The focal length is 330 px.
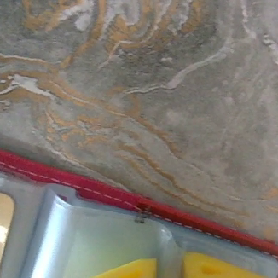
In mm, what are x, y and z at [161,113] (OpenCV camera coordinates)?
(6, -7, 90)

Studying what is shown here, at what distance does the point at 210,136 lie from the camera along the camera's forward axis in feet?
0.294

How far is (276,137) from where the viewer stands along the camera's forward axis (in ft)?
0.289

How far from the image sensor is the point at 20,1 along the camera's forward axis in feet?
0.284

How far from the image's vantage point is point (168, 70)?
87mm

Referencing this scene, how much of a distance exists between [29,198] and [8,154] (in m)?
0.014

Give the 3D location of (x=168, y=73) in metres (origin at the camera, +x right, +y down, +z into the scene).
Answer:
(0.008, -0.017, 0.087)

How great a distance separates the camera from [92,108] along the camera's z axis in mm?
91

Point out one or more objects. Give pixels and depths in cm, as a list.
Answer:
- thin pale grey leaf (107,248): 9.1 cm

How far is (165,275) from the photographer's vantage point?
90 millimetres

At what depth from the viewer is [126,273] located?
8.0cm

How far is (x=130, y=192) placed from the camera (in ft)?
0.311

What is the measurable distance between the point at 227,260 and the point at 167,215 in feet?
0.072

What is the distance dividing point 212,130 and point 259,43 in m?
0.025

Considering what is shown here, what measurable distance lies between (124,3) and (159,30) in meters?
0.011
